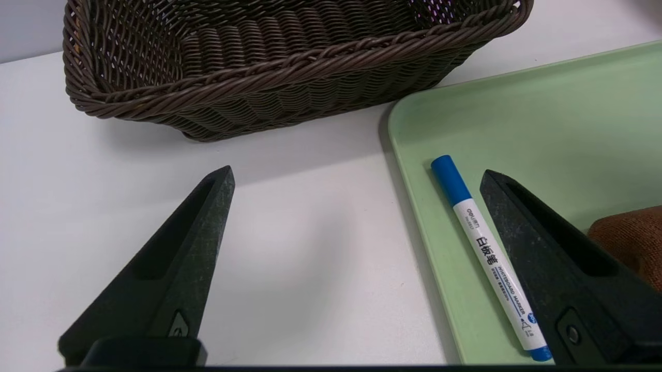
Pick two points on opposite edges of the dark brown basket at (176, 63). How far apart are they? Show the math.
True size: about 26.6 cm
Edge pixels: (65, 70), (451, 70)
Size in the image = 451 - 65 = 386 px
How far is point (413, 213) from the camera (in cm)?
25.4
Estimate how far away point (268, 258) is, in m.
0.25
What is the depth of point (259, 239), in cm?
25.6
